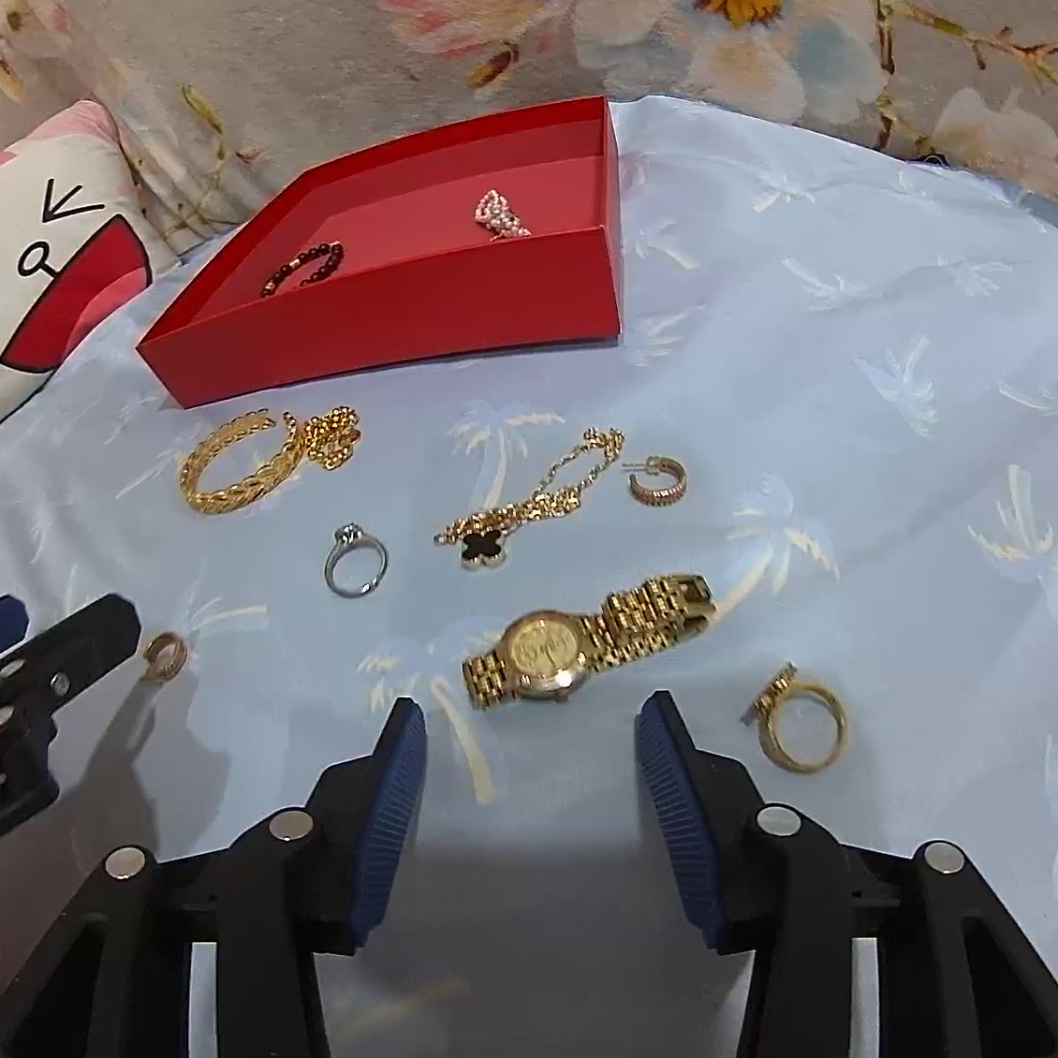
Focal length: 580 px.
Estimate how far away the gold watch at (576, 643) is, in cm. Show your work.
True size: about 6.3 cm
Opposite edges: (466, 684), (711, 595)
Apparent size = sqrt((711 - 466)^2 + (684 - 595)^2) = 261 px
Depth = focal length * true size / apparent size = 580 * 6.3 / 261 = 14.0 cm
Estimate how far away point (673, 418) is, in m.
0.189
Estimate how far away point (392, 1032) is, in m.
0.088
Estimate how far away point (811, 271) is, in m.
0.232
